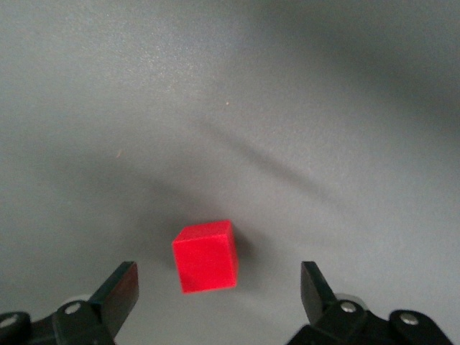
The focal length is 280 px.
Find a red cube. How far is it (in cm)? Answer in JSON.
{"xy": [203, 247], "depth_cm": 17.4}
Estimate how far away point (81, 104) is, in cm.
20.8
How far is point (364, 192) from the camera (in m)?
0.205
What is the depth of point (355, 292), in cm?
20.9
